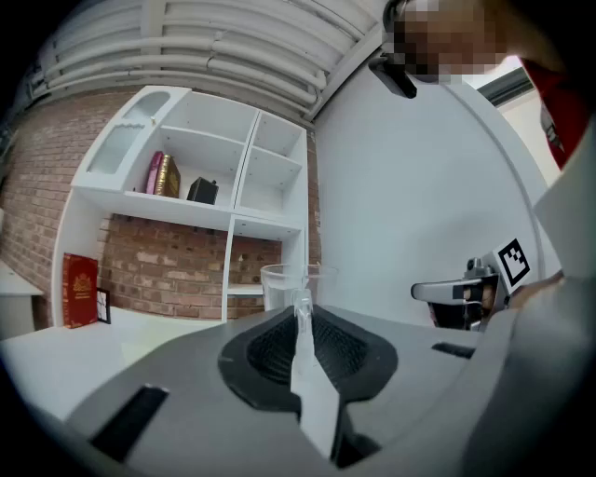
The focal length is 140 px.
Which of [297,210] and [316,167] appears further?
[316,167]

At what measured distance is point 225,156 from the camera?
56.7 centimetres

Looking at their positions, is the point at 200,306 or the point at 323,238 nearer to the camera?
the point at 200,306

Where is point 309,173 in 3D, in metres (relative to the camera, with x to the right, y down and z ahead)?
(0.088, -0.538, 1.120)

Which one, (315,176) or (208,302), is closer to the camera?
(208,302)

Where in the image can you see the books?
(160, 175)

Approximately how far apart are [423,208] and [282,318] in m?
0.694

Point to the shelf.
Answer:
(244, 183)

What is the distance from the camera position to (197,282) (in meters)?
0.588

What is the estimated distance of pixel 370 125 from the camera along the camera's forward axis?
0.746 meters

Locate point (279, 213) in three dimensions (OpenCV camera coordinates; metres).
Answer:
(-0.114, -0.141, 0.817)

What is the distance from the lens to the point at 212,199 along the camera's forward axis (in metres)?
0.482

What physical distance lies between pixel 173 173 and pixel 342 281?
1.032m

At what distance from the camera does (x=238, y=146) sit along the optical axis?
52.7 centimetres

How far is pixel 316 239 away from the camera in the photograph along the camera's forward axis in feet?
3.268

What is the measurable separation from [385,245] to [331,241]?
370 mm

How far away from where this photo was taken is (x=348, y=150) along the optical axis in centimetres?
89.6

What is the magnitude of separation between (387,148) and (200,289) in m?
1.244

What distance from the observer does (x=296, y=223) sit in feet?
1.840

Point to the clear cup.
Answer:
(282, 285)
